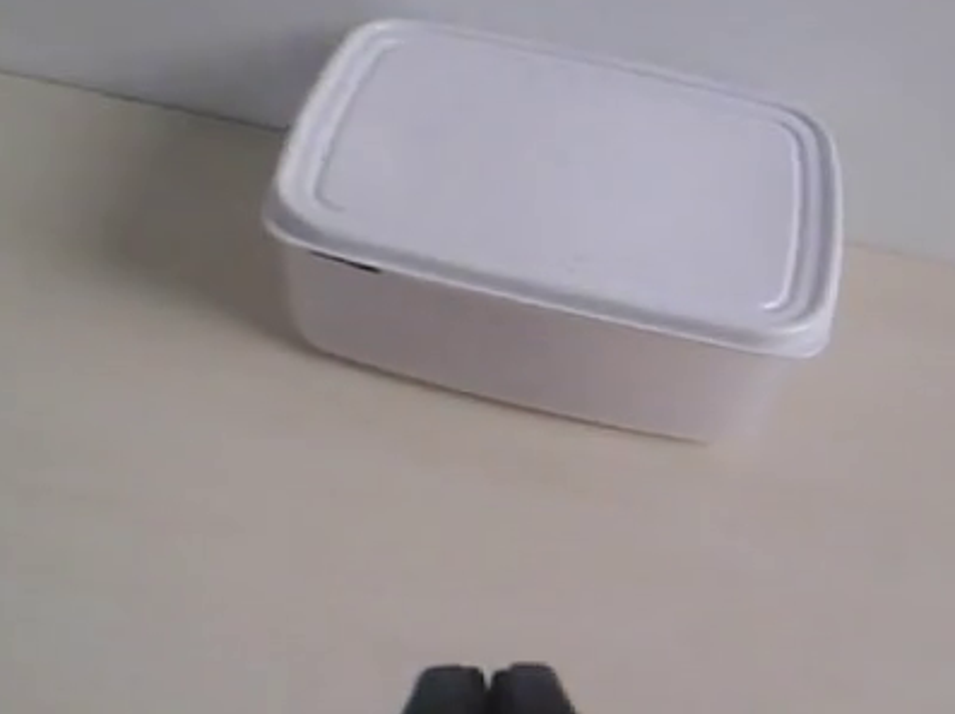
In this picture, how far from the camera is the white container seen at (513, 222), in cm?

Roughly 40.2cm

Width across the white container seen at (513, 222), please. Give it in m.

Roughly 0.192m

